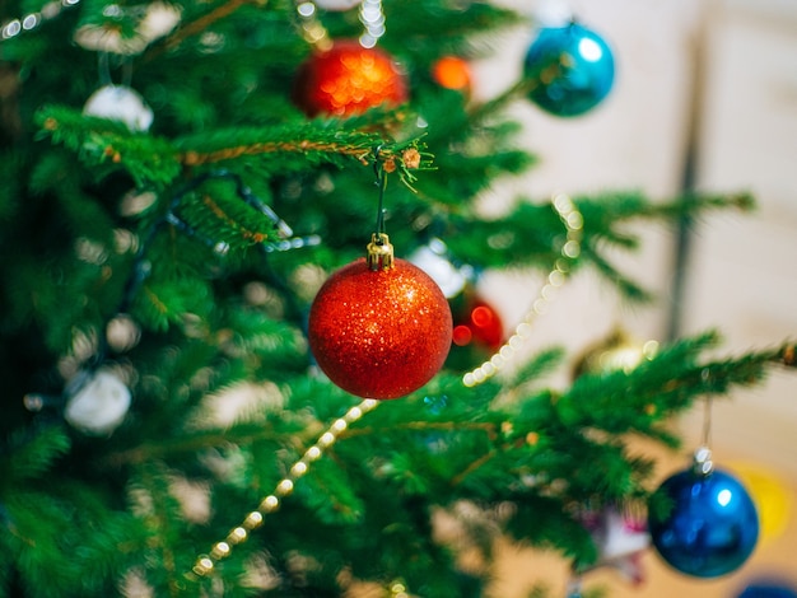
check: width of the red glitter ornament seen at 380,326 < 31 millimetres? -> No
what is distance of the blue glossy ornament seen at 705,524 to the camera
Reply in plain English. -> It's roughly 670 millimetres from the lens.
Tell me how wide the blue glossy ornament seen at 705,524 is. Reply in plain English. -> Approximately 59 millimetres.
Please work out how wide the hanging string seen at 382,190 is. Reply in plain English. -> Best guess: 3 millimetres.
Distance between the red glitter ornament seen at 380,326 and the hanging string seen at 382,190 please
Reply in plain English. -> ~59 millimetres
